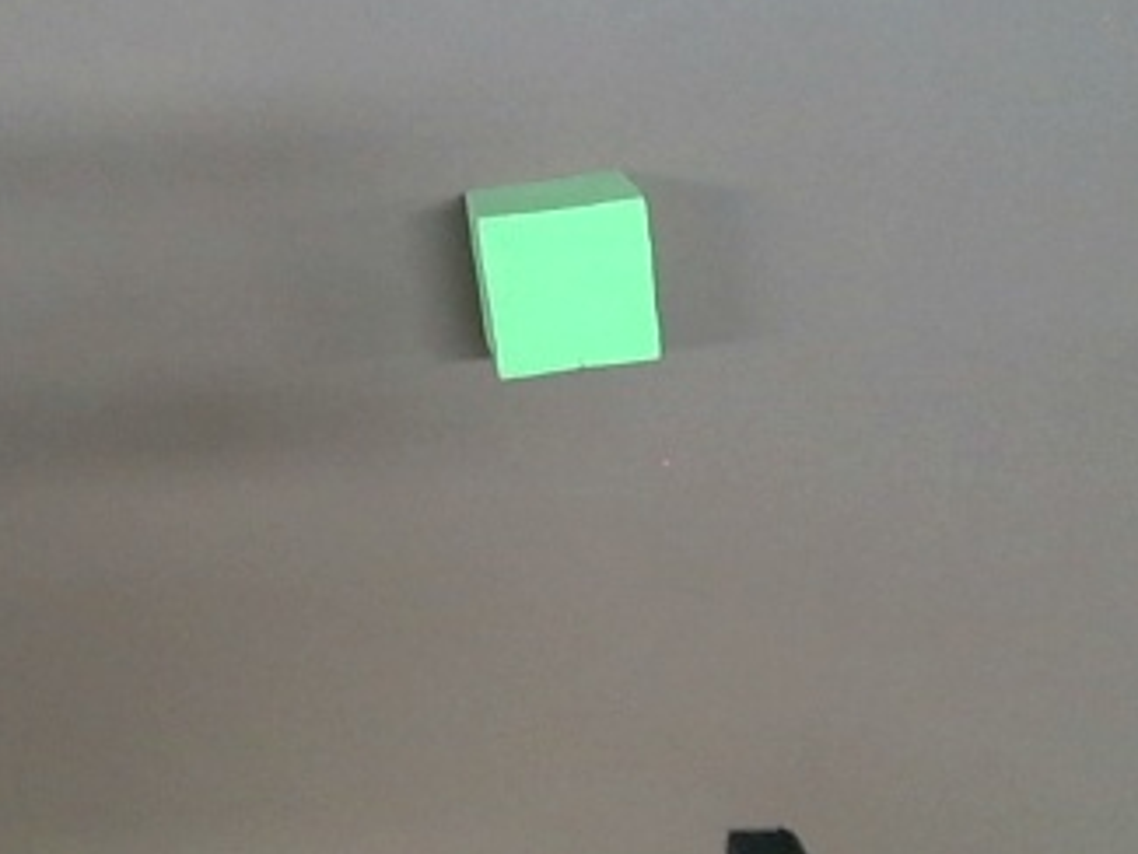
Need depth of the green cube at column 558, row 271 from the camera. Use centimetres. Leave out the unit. 47.8
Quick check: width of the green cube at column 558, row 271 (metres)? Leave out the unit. 0.062
